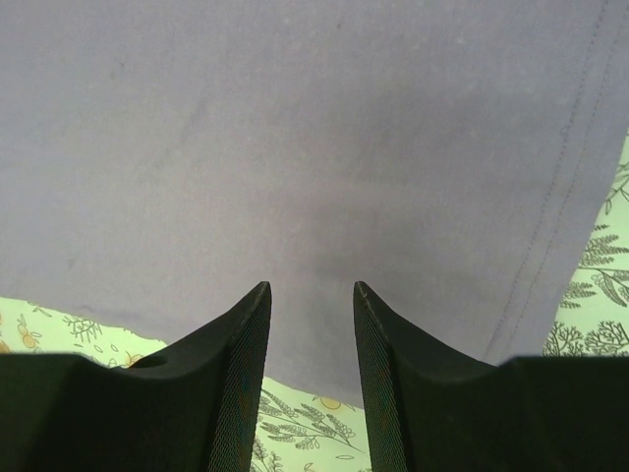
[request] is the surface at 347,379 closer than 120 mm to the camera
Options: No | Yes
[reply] No
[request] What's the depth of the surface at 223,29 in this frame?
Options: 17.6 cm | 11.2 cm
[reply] 17.6 cm
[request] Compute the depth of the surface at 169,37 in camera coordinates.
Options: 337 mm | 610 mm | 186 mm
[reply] 186 mm
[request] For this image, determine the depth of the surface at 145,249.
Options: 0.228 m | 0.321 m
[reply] 0.228 m
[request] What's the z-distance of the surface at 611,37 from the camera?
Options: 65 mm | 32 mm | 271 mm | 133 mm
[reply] 133 mm
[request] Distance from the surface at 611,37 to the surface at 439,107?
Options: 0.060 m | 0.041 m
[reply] 0.060 m
